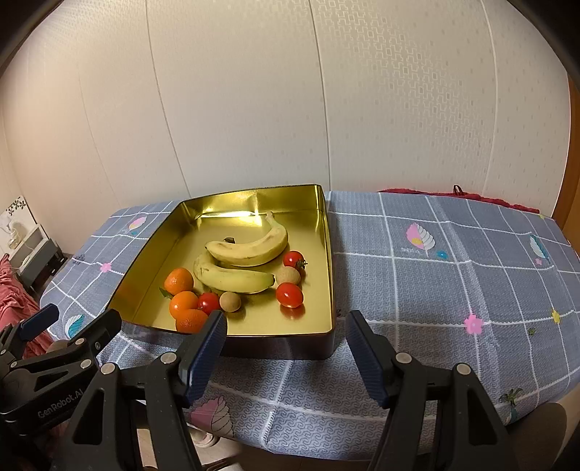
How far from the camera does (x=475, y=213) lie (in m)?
0.34

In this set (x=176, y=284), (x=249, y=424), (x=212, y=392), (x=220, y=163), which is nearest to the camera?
(x=249, y=424)

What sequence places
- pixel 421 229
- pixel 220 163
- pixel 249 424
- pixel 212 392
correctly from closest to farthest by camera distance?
pixel 249 424
pixel 212 392
pixel 421 229
pixel 220 163

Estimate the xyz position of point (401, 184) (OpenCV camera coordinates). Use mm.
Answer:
(264, -154, 438)

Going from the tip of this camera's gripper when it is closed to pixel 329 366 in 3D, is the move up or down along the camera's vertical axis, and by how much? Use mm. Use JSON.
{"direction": "down", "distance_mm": 73}

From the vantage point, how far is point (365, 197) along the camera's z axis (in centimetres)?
42.0

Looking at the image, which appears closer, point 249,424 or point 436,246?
point 249,424

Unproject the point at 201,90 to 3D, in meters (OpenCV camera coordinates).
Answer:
(-0.192, -0.373, 0.386)

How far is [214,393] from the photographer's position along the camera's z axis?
181mm

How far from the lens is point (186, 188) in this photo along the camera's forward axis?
22.87 inches

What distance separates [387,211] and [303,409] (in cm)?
34.8

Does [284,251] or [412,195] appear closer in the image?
[284,251]

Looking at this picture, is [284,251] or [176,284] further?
[284,251]

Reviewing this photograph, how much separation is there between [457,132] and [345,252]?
378mm

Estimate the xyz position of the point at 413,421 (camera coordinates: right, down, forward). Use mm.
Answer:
(37, 48, 42)

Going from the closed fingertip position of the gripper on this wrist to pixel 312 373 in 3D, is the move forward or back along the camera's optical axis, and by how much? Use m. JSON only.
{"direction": "forward", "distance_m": 0.061}

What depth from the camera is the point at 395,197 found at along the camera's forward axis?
0.41m

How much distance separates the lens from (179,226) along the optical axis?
1.315 ft

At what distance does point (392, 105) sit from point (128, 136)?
708mm

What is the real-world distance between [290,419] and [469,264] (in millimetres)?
316

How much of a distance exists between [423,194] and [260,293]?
0.40 metres

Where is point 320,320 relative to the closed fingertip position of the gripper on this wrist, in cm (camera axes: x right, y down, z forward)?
(3.8, 3.7, 10.5)

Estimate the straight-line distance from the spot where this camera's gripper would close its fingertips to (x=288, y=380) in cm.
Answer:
10.3

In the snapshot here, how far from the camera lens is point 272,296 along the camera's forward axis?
10.58 inches

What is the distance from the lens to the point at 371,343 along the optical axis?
0.270 feet

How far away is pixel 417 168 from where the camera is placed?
0.40 m

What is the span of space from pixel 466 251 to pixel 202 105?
607 millimetres
